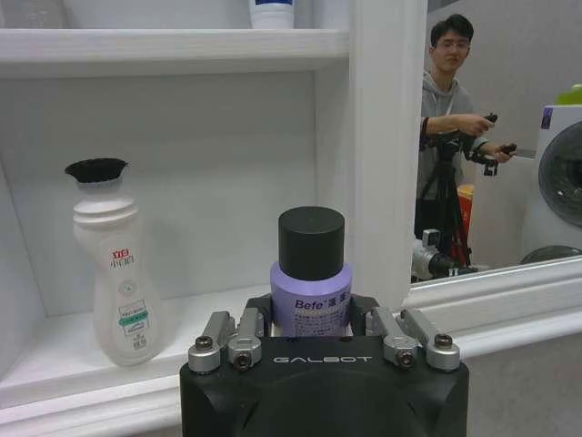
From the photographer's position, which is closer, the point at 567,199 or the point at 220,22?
the point at 220,22

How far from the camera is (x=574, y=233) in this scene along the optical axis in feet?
4.46

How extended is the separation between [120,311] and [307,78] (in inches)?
9.76

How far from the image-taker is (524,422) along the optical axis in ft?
1.78

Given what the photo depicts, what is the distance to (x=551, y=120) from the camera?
53.58 inches

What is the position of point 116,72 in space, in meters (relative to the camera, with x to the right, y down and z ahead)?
(-0.127, -0.110, 0.257)

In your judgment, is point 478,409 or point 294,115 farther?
point 478,409

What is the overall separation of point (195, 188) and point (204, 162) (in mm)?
25

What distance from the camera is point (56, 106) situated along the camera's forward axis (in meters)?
0.29

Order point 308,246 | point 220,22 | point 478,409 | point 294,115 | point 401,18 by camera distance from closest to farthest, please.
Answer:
1. point 308,246
2. point 401,18
3. point 220,22
4. point 294,115
5. point 478,409

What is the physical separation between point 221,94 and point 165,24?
0.07 m

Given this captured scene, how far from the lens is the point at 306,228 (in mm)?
170

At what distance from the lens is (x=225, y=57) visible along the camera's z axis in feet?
0.72

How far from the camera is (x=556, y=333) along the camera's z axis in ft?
1.02

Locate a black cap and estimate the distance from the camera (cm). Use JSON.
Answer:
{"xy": [311, 274], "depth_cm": 17.3}

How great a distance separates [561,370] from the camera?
0.52 meters

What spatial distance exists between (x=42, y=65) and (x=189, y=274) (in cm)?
21.1

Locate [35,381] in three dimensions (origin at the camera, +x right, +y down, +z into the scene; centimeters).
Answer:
(-18.5, 11.4, 25.6)
